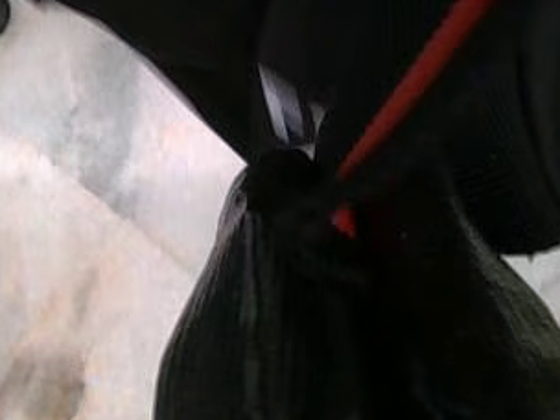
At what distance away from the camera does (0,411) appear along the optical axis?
864mm

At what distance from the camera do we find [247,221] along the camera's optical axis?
0.069m

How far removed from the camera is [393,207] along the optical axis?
0.243 ft

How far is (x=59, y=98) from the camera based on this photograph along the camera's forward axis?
2.632 feet

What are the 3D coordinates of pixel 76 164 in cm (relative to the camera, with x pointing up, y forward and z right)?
(5.1, 82.2, -23.0)

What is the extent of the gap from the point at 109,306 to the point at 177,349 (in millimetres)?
836

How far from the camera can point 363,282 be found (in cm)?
6.8

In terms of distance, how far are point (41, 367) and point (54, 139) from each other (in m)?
0.268

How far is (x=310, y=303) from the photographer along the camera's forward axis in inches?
2.49

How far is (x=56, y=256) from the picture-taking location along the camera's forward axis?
84.1cm

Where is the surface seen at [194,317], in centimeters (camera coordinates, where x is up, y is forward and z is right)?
(-0.9, 6.6, -0.8)

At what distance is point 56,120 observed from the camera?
0.808 meters

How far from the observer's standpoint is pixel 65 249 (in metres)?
0.841

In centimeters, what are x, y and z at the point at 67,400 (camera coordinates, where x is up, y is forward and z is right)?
(-22.4, 88.7, -25.2)

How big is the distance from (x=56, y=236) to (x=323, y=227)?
0.810 meters
